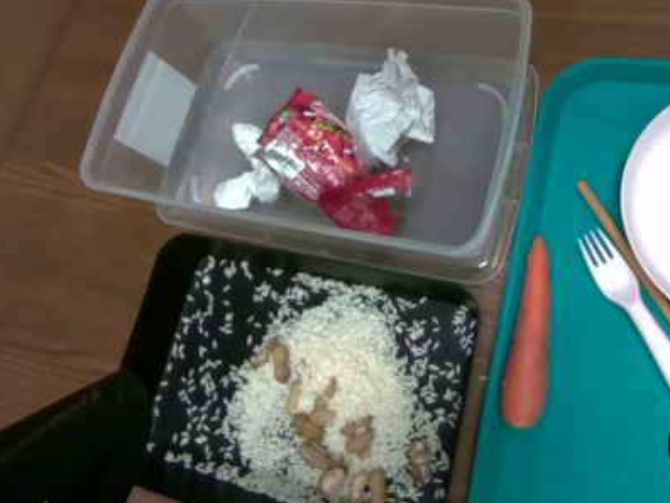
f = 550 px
(1) If this photo is mirrored horizontally, which side of the orange carrot will the red wrapper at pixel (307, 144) be on, right or left?
Solution: right
(2) If the red wrapper were knocked directly away from the orange carrot, would it slide toward the right or left edge of the picture?
Solution: left
